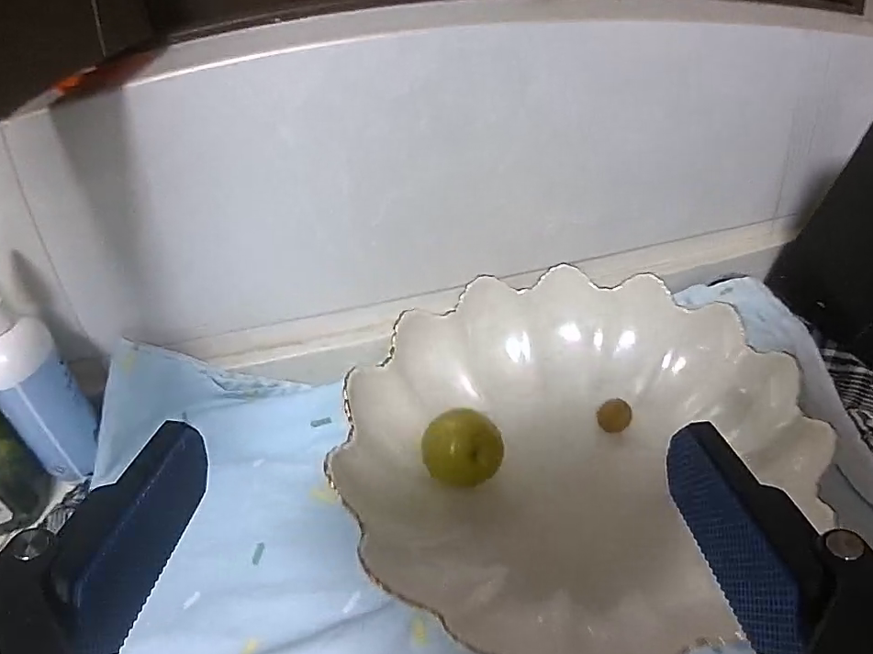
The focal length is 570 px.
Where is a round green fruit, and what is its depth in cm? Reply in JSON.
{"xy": [463, 448], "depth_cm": 30.0}
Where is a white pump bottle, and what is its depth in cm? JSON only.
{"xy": [17, 368], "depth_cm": 27.1}
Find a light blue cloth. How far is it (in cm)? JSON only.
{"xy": [261, 606], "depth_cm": 26.2}
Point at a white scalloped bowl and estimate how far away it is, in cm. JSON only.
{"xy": [536, 615], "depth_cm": 24.1}
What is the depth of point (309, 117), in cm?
31.5
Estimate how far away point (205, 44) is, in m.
0.308
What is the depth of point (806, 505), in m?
0.232
